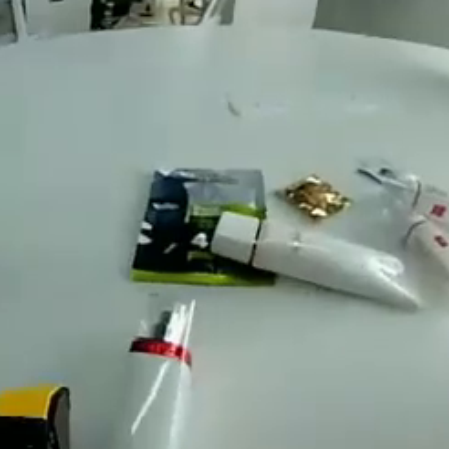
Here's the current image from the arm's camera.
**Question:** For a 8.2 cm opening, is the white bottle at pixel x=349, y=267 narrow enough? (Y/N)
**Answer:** Y

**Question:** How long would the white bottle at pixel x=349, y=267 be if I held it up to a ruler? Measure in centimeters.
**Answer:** 16.8 cm

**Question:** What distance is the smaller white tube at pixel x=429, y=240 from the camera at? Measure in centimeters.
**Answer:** 34.2 cm

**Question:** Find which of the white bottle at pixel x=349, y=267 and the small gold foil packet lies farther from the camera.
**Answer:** The small gold foil packet

